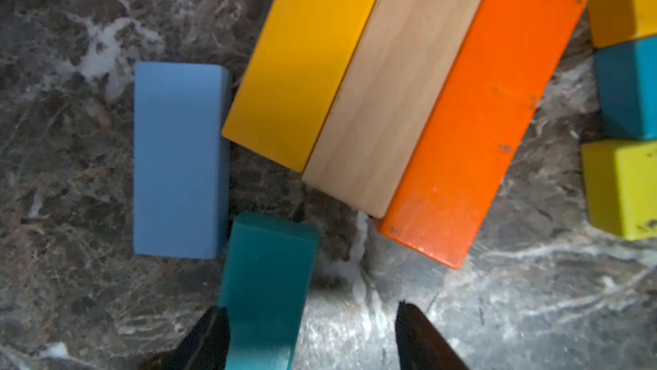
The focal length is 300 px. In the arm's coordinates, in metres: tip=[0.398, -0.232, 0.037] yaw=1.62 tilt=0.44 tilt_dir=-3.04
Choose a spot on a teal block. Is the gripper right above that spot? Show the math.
Teal block: at (264, 295)
Going straight down, the gripper lands at: (308, 310)
Offset right in the picture ≈ -0.015 m
Offset up in the picture ≈ 0.005 m
Picture right, in the arm's axes = (cos(yaw), sin(yaw)) = (cos(1.62), sin(1.62)) = (-0.049, 0.999)
Picture up, in the arm's axes = (-sin(yaw), cos(yaw)) = (-0.999, -0.049)
Move = offset right × picture right + offset up × picture up = -0.015 × (-0.049, 0.999) + 0.005 × (-0.999, -0.049) = (-0.004, -0.015) m
Target = tip + move = (0.398, -0.232) + (-0.004, -0.015) = (0.394, -0.247) m
Length of the move = √((-0.004)² + (-0.015)²) = 0.016 m
Lined up (within 0.02 m)? 0.016 < 0.02, so yes
